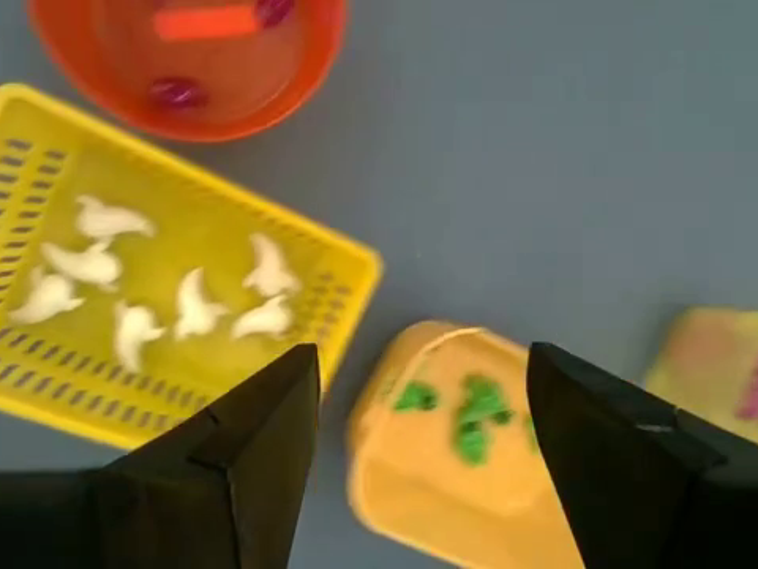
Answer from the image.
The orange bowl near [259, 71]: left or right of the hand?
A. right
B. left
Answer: B. left
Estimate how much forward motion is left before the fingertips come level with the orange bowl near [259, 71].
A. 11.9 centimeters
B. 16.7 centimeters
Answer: B. 16.7 centimeters
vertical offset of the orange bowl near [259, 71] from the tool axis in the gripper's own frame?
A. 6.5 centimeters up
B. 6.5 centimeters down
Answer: A. 6.5 centimeters up
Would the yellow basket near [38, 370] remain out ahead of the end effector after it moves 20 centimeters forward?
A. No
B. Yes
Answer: A. No
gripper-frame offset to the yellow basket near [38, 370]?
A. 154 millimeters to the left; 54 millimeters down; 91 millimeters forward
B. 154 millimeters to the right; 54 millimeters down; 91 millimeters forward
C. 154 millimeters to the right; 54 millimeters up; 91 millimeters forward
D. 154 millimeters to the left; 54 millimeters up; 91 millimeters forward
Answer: A. 154 millimeters to the left; 54 millimeters down; 91 millimeters forward
